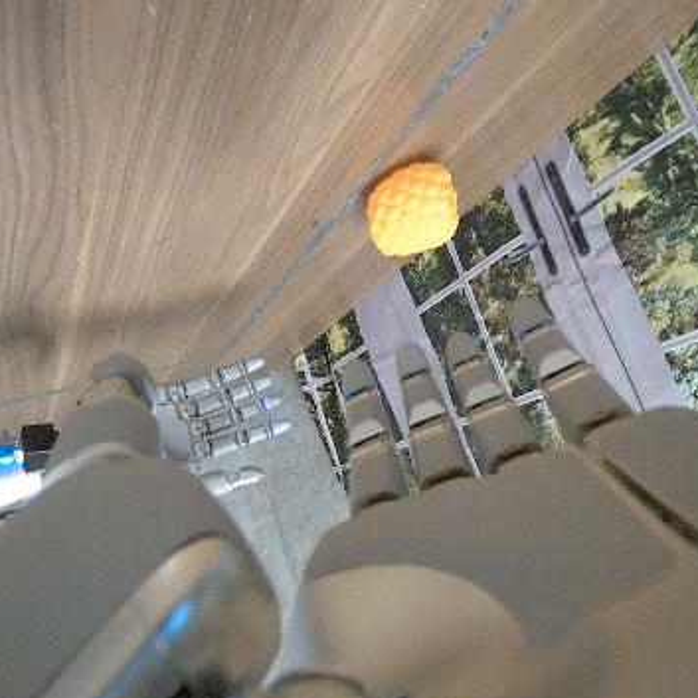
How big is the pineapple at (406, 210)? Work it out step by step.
Physical span ≈ 9.5 cm
Edges: (369, 223), (457, 194)
Apparent span = √((457 − 369)² + (223 − 194)²) = 93 px
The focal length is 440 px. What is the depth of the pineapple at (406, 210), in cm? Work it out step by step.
Distance from the camera = focal length × physical span ÷ apparent span = 440 × 9.5 ÷ 93 = 44.9 cm
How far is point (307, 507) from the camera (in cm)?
100.4
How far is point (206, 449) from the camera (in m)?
0.474
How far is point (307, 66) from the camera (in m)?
0.304
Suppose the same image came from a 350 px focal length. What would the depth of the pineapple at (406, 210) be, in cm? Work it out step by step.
Distance from the camera = focal length × physical span ÷ apparent span = 350 × 9.5 ÷ 93 = 35.8 cm
